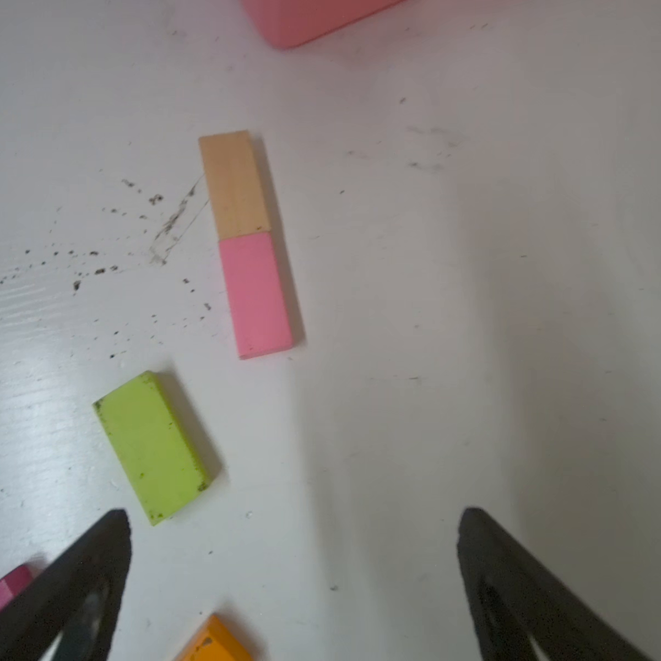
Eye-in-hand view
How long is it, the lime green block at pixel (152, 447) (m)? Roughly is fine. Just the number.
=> 0.06
